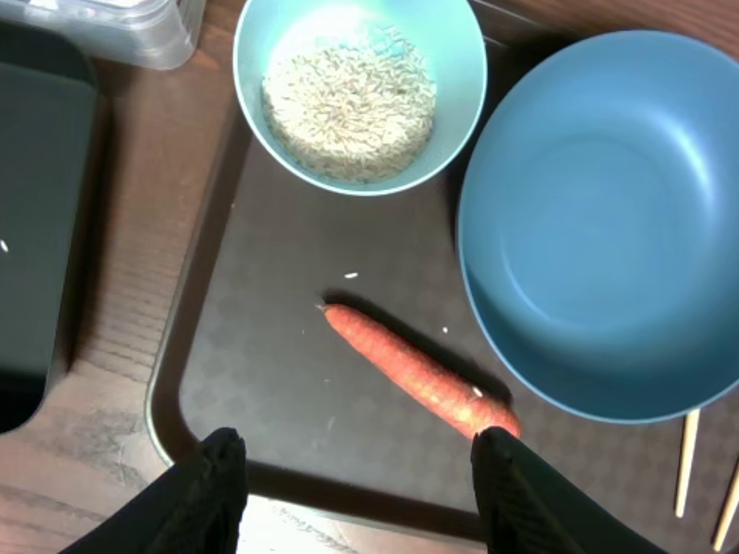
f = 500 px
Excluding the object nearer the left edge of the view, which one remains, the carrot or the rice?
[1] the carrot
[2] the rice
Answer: [1]
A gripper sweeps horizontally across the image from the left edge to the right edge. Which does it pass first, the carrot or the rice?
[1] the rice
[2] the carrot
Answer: [1]
